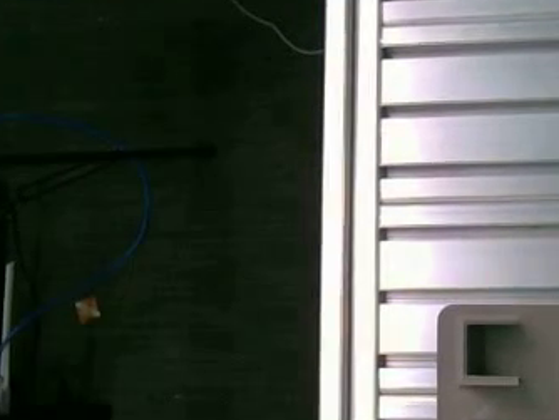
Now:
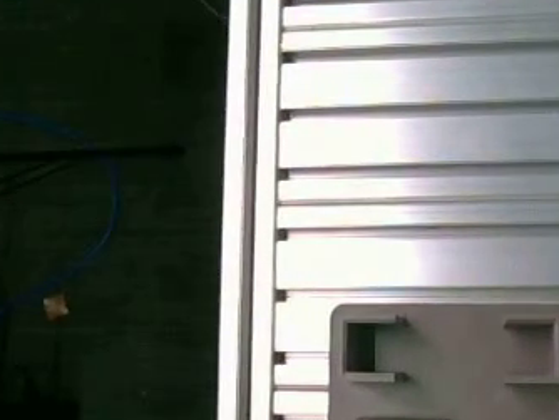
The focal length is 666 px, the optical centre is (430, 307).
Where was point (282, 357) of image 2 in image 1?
[385, 360]
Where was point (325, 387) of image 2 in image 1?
[433, 391]
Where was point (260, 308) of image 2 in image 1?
[362, 310]
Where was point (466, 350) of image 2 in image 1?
out of view
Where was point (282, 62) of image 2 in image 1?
[381, 58]
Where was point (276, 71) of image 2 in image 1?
[376, 67]
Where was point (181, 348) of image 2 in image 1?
[215, 351]
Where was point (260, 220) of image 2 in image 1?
[360, 219]
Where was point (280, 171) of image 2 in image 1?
[381, 169]
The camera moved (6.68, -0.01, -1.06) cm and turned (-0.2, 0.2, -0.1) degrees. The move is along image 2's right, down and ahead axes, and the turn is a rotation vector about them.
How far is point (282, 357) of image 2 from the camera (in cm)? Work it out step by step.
Same point in image 1: (385, 360)
Lens distortion: small
Corrected for the turn = (385, 360) rotated by (0.2, -0.2, 0.1) degrees = (383, 358)
Disparity in x = 383 - 282 = 101 px
Pixels from centre = 383 - 430 = -47 px
Depth = (focal length * move right - pixels from centre * move ahead) / disparity = (666 * 6.68 - (-47) * (-1.06)) / 101 = (4448.88 - 49.82) / 101 = 4399.06 / 101 = 43.6 cm
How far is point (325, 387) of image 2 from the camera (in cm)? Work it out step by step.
Same point in image 1: (433, 391)
Lens distortion: small
Corrected for the turn = (433, 391) rotated by (0.2, -0.2, 0.1) degrees = (431, 389)
Disparity in x = 431 - 325 = 106 px
Pixels from centre = 431 - 430 = 1 px
Depth = (focal length * move right - pixels from centre * move ahead) / disparity = (666 * 6.68 - 1 * (-1.06)) / 106 = (4448.88 - (-1.06)) / 106 = 4449.94 / 106 = 42.0 cm
